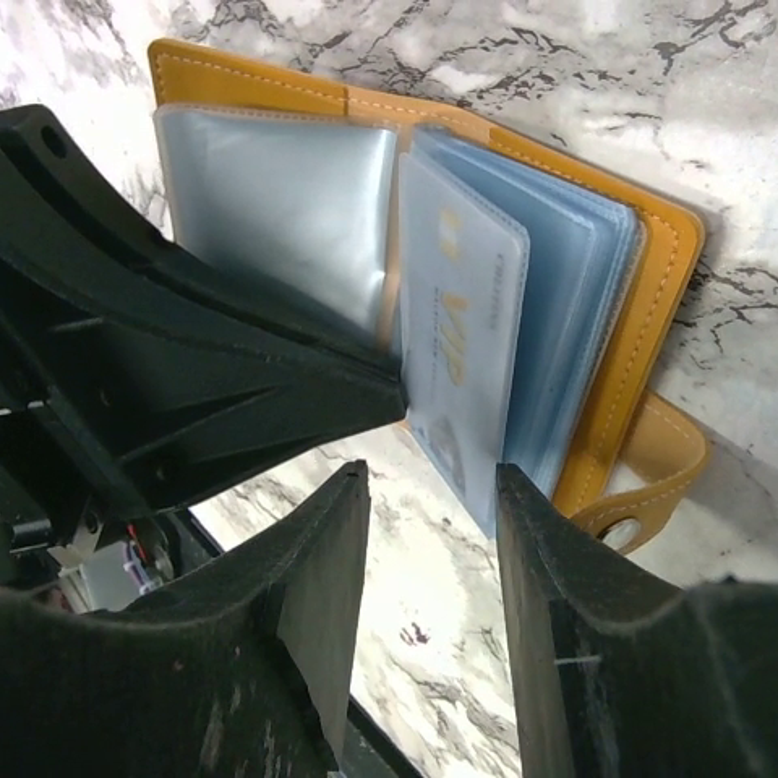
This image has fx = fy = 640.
Is the card holder near [629, 425] within a radius of 2 cm around the gripper fingertips?
No

8.3 cm forward along the gripper axis — would that still leave it short of the white-grey VIP card near [462, 250]?
No

